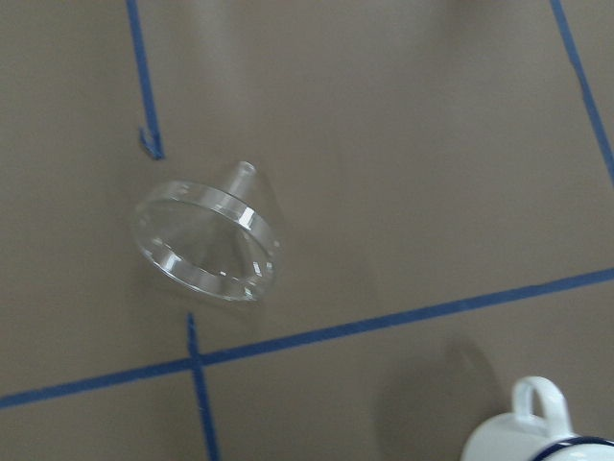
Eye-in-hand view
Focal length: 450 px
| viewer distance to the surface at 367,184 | 39.3 cm |
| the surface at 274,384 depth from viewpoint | 36.7 cm |
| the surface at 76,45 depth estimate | 41.2 cm |
